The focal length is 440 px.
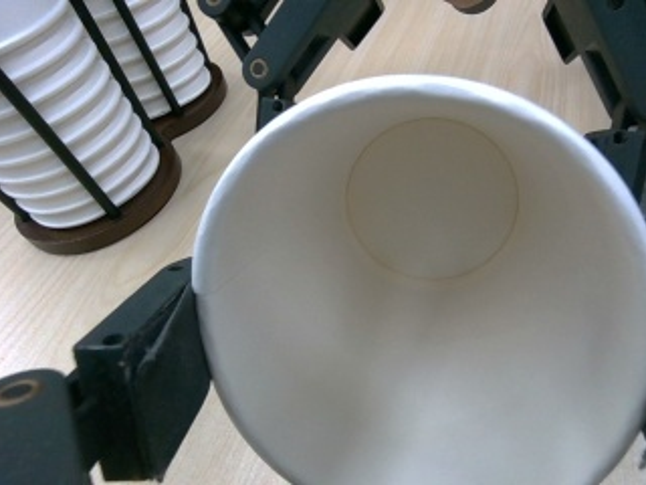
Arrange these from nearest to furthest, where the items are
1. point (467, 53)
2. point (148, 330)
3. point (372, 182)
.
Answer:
point (148, 330) → point (372, 182) → point (467, 53)

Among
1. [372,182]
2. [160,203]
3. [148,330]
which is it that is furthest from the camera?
[160,203]

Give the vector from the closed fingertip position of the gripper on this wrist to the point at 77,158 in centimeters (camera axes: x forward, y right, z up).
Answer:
(13.2, -15.0, 5.2)

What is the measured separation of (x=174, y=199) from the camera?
29.0 cm

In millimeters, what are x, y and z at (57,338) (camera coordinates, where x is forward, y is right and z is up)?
(238, -136, -50)

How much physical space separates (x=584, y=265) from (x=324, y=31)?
89 mm

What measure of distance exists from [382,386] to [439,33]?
34.3cm

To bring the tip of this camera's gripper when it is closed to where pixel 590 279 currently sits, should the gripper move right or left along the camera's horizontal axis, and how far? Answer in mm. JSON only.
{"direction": "right", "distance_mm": 24}

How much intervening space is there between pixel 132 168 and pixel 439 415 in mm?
243

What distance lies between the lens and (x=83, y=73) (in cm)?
23.6

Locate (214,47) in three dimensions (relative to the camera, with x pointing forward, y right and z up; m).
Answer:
(0.420, -0.100, 0.183)

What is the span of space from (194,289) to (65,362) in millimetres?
190

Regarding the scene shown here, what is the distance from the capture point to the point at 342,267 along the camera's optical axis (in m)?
0.104

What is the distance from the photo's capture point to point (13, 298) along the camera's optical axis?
26.5 cm

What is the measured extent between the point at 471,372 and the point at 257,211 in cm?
5.4

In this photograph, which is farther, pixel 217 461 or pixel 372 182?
pixel 217 461

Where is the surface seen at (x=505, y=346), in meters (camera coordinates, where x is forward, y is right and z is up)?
(0.085, 0.037, -0.021)

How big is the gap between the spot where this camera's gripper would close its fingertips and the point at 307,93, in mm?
255

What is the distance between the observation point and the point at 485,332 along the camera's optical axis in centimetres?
9.1

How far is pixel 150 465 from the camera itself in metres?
0.065

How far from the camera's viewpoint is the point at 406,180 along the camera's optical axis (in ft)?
0.356

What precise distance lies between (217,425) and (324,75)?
10.52 inches

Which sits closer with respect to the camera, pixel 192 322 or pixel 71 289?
pixel 192 322

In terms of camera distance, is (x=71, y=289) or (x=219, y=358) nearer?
(x=219, y=358)

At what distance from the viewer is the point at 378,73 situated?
1.094ft

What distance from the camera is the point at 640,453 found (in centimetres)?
13.7

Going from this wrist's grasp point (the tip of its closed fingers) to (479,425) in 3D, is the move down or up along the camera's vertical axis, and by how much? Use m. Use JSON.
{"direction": "down", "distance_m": 0.027}
